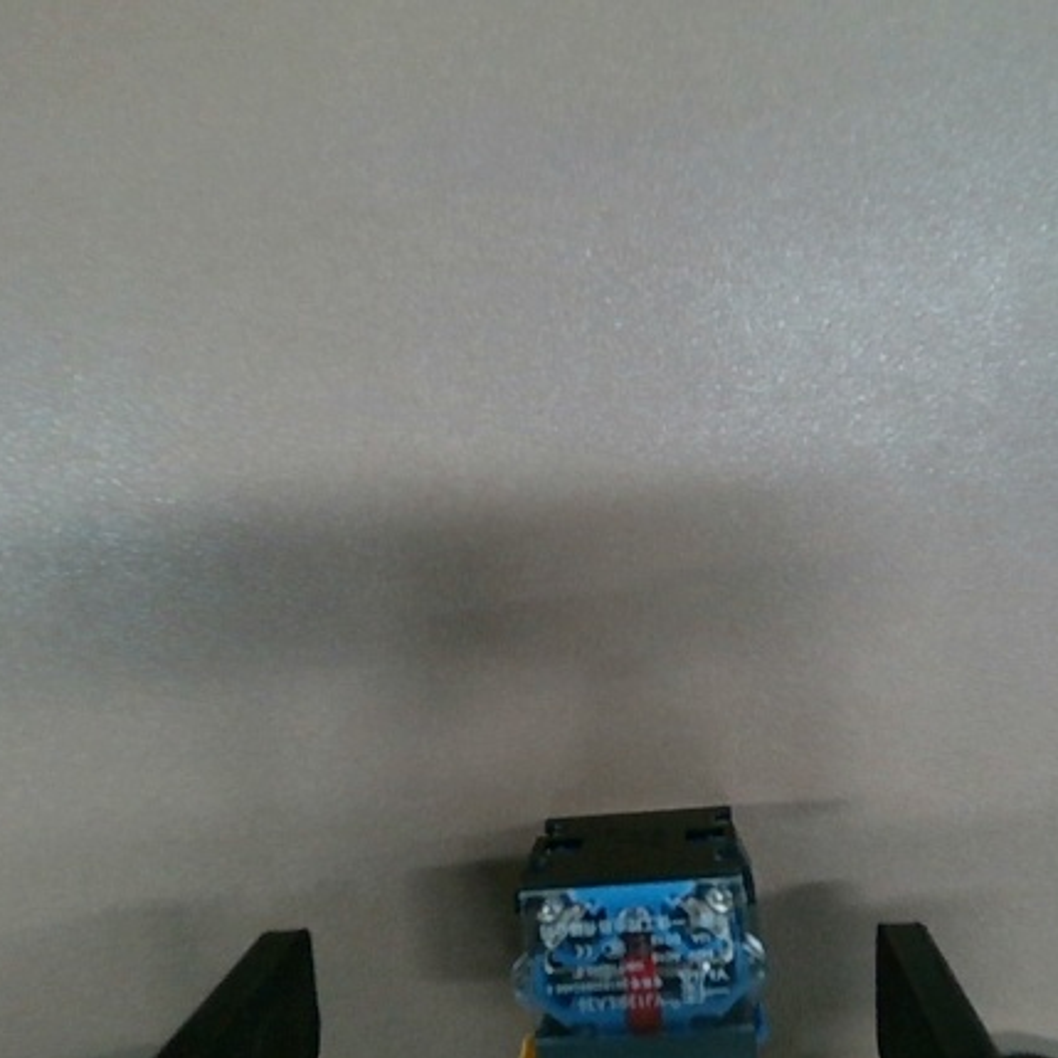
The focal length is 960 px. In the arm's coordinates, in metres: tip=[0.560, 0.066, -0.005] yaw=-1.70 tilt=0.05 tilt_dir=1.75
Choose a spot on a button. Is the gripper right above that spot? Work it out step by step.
Button: pixel (635, 970)
Going straight down, the gripper lands at: (596, 943)
Error right in the image ≈ 0.009 m
Error up in the image ≈ 0.013 m, ignoring height (the point only appears below the landing spot because of the viewpoint)
Image right, in the arm's axes = (cos(yaw), sin(yaw)) = (cos(-1.70), sin(-1.70)) = (-0.129, -0.992)
Image up, in the arm's axes = (-sin(yaw), cos(yaw)) = (0.992, -0.129)
Move = error right · image right + error up · image up = 0.009 · (-0.129, -0.992) + 0.013 · (0.992, -0.129) = (0.012, -0.011) m
Target = tip + move = (0.560, 0.066) + (0.012, -0.011) = (0.572, 0.055) m
Length of the move = √(0.012² + (-0.011)²) = 0.016 m
Lined up (within 0.02 m)? 0.016 < 0.02, so yes
